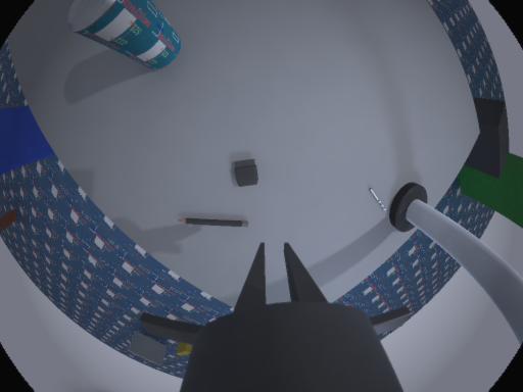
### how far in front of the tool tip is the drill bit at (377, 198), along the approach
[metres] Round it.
0.12 metres

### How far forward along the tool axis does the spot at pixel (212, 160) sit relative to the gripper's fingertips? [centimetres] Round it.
9 centimetres

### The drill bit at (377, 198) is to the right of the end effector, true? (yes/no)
Yes

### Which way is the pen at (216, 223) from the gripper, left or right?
Left

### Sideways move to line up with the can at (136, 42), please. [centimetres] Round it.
Left by 11 centimetres

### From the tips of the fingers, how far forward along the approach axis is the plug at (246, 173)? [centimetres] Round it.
9 centimetres

